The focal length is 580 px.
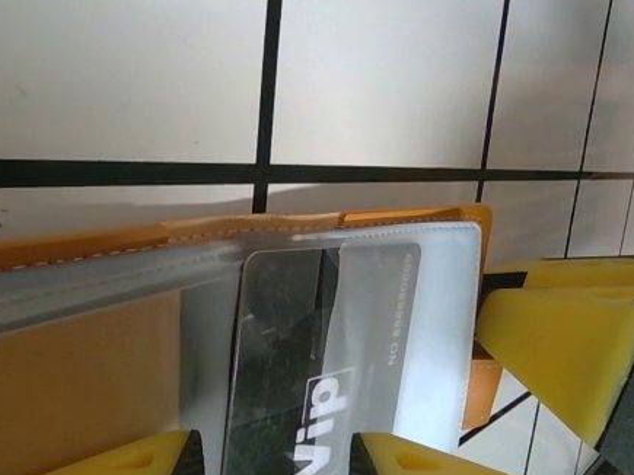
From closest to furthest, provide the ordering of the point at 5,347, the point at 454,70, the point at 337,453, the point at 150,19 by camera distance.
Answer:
the point at 5,347 < the point at 150,19 < the point at 337,453 < the point at 454,70

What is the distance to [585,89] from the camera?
0.824 ft

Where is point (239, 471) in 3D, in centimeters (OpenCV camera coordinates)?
(-1.5, 4.5, 10.8)

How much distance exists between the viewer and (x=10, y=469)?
0.072 m

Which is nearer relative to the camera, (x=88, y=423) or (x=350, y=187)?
(x=88, y=423)

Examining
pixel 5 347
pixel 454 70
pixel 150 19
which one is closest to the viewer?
pixel 5 347

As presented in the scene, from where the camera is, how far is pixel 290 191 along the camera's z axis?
123 mm

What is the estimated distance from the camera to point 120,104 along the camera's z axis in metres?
0.089

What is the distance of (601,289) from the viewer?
157 mm

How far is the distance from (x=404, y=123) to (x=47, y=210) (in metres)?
0.096

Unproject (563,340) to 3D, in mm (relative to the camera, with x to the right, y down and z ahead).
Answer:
(59, 25, 144)

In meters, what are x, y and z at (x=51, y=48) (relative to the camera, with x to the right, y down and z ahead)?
(-0.038, -0.027, 0.079)

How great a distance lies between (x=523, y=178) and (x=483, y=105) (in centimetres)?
4.7

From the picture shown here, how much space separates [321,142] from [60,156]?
6.0 cm

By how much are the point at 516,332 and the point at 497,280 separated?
1.17 inches

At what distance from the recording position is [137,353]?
8.5 centimetres

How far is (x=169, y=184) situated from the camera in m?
0.098

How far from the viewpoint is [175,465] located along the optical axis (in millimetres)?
75

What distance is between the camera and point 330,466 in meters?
0.129

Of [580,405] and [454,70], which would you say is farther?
[454,70]

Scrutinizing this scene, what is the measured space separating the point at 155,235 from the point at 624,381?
111mm
